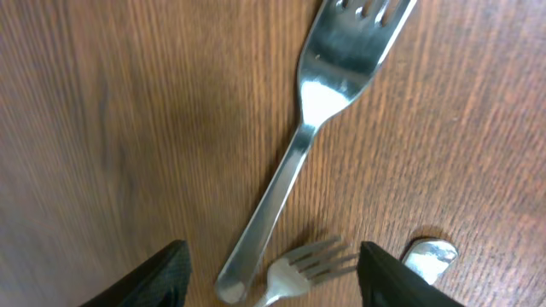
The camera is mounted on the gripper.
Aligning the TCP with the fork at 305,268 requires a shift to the right.
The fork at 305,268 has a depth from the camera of 14.3 cm.
